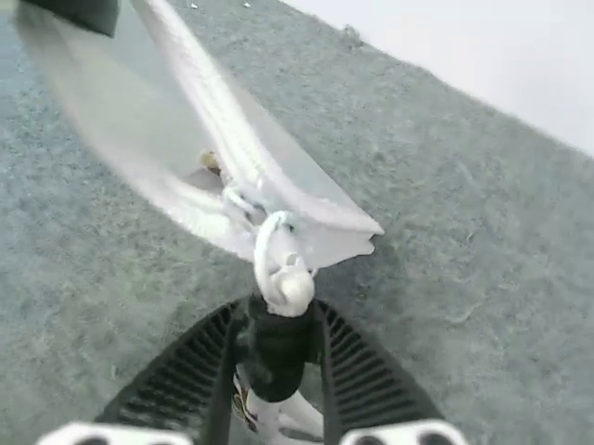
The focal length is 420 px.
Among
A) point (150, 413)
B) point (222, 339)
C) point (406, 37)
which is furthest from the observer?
point (406, 37)

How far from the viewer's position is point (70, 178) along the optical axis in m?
0.291

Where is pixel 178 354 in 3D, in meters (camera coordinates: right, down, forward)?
(-0.030, 0.031, 0.099)

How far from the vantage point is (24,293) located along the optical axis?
23.6 cm

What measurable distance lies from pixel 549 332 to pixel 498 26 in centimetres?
27.5

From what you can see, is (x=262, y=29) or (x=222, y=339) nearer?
(x=222, y=339)

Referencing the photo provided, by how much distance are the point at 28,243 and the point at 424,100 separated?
1.077 feet

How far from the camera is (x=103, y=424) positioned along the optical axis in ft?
0.255

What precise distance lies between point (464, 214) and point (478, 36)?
19.8 centimetres

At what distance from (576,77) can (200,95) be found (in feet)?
1.171

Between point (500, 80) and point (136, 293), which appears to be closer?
point (136, 293)

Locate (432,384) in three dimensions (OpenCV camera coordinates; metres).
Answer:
(0.068, 0.086, 0.223)

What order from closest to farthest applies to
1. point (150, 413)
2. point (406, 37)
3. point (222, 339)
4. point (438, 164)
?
point (150, 413) → point (222, 339) → point (438, 164) → point (406, 37)

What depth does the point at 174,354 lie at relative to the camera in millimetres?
98

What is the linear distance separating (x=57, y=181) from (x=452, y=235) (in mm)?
274

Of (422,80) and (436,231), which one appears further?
(422,80)

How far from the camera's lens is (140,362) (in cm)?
21.9

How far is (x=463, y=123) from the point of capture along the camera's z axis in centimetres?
36.4

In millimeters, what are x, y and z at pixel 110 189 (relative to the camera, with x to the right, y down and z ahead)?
(-133, -23, 287)

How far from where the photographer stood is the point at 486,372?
23.0cm

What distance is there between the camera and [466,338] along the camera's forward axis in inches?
9.48

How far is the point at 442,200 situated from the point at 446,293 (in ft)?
0.255

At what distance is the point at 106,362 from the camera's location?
217 millimetres
